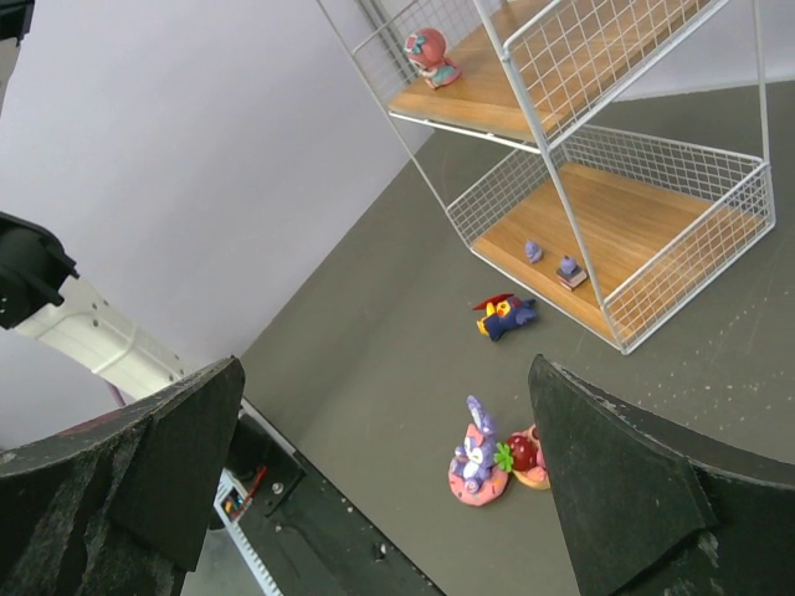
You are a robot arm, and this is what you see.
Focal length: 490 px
Q: distance between the purple bunny at pixel (x=473, y=462) and the toy at pixel (x=426, y=46)?
(1) 19 centimeters
(2) 40 centimeters
(3) 167 centimeters
(4) 82 centimeters
2

The toy at pixel (x=426, y=46) length?
(1) 6 centimeters
(2) 13 centimeters
1

How much jaw opening does the toy at pixel (x=426, y=46) require?
(1) 6 centimeters
(2) 12 centimeters
(3) 3 centimeters
(4) 23 centimeters
3

